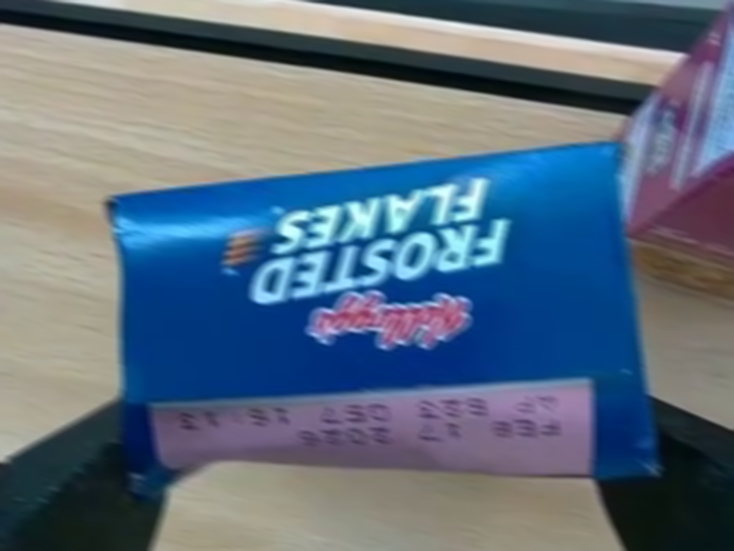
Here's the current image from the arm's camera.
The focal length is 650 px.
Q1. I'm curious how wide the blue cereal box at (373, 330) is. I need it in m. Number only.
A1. 0.034

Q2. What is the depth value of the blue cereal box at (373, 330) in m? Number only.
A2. 0.071

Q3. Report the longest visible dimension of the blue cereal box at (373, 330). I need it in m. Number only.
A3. 0.058

